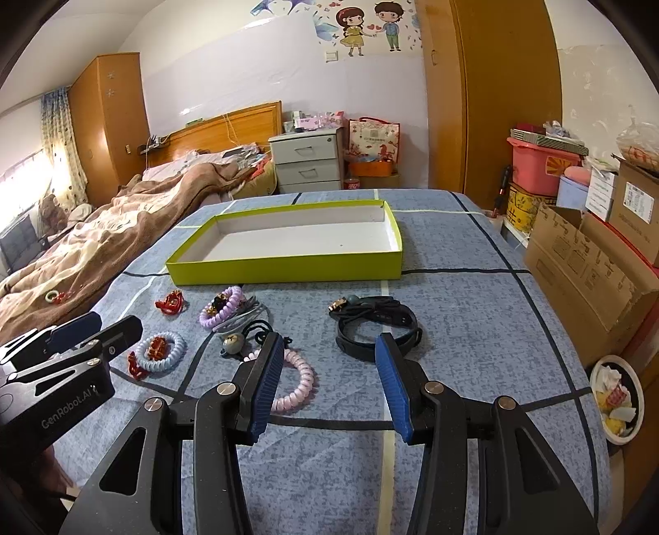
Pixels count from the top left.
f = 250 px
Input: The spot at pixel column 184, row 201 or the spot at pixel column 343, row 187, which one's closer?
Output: spot at pixel column 184, row 201
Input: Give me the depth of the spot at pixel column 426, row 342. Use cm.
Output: 18.4
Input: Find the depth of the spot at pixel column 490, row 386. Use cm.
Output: 14.0
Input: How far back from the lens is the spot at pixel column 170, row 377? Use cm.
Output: 17.1
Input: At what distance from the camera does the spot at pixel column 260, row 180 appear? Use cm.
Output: 128.6
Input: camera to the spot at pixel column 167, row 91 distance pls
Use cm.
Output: 151.3
